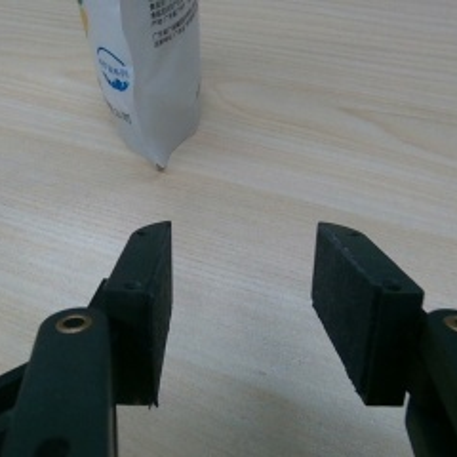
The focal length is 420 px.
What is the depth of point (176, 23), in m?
0.155
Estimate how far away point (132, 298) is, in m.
0.071
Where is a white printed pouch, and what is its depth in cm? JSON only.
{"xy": [139, 31], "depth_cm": 14.4}
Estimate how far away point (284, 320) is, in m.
0.143
